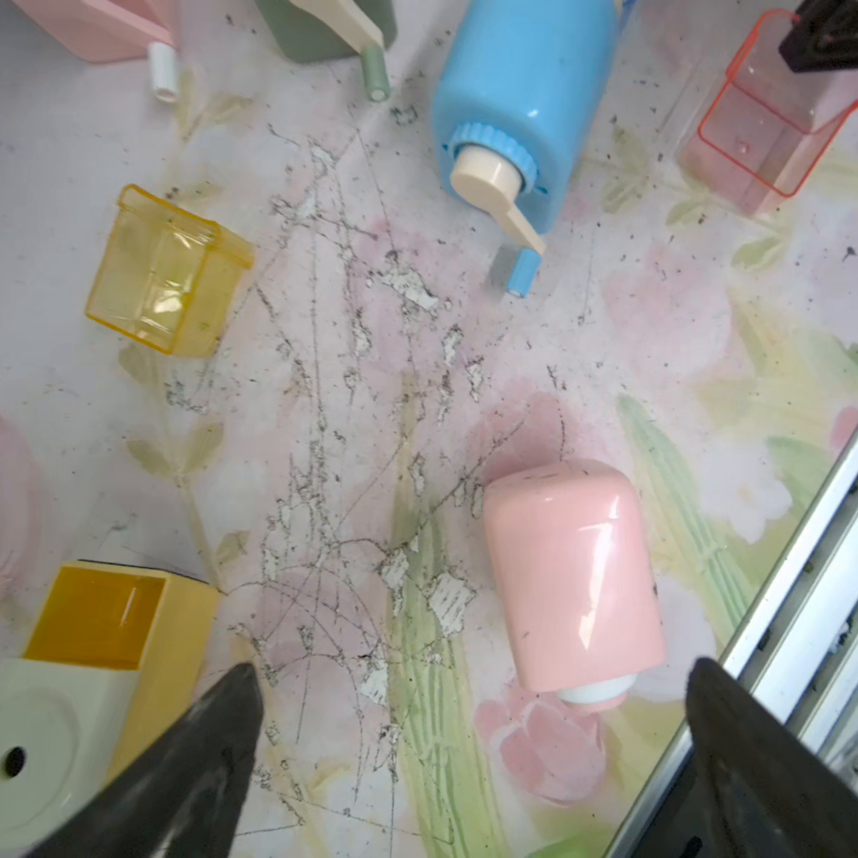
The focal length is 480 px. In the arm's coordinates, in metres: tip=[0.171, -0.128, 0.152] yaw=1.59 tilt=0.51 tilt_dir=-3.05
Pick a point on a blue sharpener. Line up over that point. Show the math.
Blue sharpener: pixel (528, 96)
Going straight down, the gripper lands at: (487, 536)
Offset right in the image ≈ 0.015 m
Offset up in the image ≈ 0.148 m
Image right, in the arm's axes = (cos(yaw), sin(yaw)) = (cos(1.59), sin(1.59)) = (-0.019, 1.000)
Image up, in the arm's axes = (-sin(yaw), cos(yaw)) = (-1.000, -0.019)
Move = offset right · image right + offset up · image up = 0.015 · (-0.019, 1.000) + 0.148 · (-1.000, -0.019) = (-0.148, 0.012) m
Goal = tip + move = (0.171, -0.128) + (-0.148, 0.012) = (0.023, -0.116) m
Length of the move = √((-0.148)² + 0.012²) = 0.148 m
Lined up before the move (within 0.02 m)? 0.148 ≥ 0.02, so no
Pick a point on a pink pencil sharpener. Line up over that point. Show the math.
Pink pencil sharpener: pixel (570, 571)
Going straight down, the gripper lands at: (487, 536)
Offset right in the image ≈ 0.029 m
Offset up in the image ≈ 0.004 m
Image right, in the arm's axes = (cos(yaw), sin(yaw)) = (cos(1.59), sin(1.59)) = (-0.019, 1.000)
Image up, in the arm's axes = (-sin(yaw), cos(yaw)) = (-1.000, -0.019)
Move = offset right · image right + offset up · image up = 0.029 · (-0.019, 1.000) + 0.004 · (-1.000, -0.019) = (-0.005, 0.029) m
Goal = tip + move = (0.171, -0.128) + (-0.005, 0.029) = (0.166, -0.099) m
Length of the move = √((-0.005)² + 0.029²) = 0.029 m
Lined up before the move (within 0.02 m)? 0.029 ≥ 0.02, so no
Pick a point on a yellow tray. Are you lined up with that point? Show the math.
Yellow tray: pixel (165, 274)
Going straight down, the gripper lands at: (487, 536)
Offset right in the image ≈ -0.161 m
Offset up in the image ≈ 0.122 m
Image right, in the arm's axes = (cos(yaw), sin(yaw)) = (cos(1.59), sin(1.59)) = (-0.019, 1.000)
Image up, in the arm's axes = (-sin(yaw), cos(yaw)) = (-1.000, -0.019)
Move = offset right · image right + offset up · image up = -0.161 · (-0.019, 1.000) + 0.122 · (-1.000, -0.019) = (-0.119, -0.163) m
Goal = tip + move = (0.171, -0.128) + (-0.119, -0.163) = (0.052, -0.291) m
Length of the move = √((-0.119)² + (-0.163)²) = 0.202 m
Lined up (within 0.02 m)? 0.202 ≥ 0.02, so no
